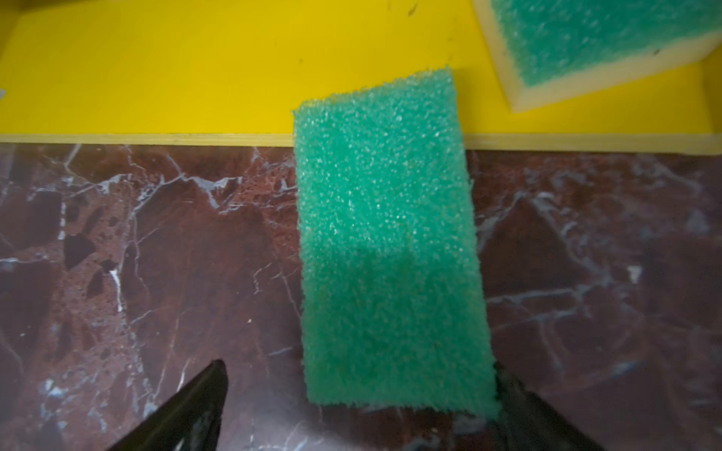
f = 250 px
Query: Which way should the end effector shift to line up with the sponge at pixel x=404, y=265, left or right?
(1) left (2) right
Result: 2
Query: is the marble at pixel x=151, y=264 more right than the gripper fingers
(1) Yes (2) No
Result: 2
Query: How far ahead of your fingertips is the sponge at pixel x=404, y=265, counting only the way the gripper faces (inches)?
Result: 0.5 inches.
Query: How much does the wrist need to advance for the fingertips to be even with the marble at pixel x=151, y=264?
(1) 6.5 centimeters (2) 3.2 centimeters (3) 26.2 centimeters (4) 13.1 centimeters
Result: 1
